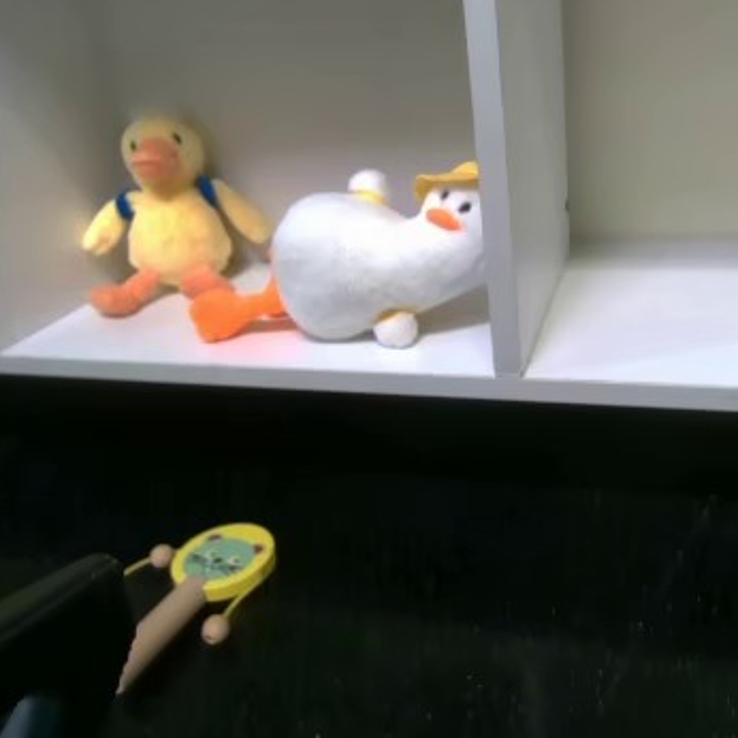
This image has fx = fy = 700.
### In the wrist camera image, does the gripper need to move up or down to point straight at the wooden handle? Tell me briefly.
It has to go down to point at the wooden handle.

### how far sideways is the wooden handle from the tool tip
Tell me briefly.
Roughly 13.2 centimetres left.

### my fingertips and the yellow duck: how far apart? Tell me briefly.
Around 41.5 centimetres to the yellow duck.

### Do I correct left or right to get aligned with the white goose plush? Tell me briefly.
Left, no doubt.

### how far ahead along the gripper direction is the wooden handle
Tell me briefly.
About 13.5 centimetres, forward only.

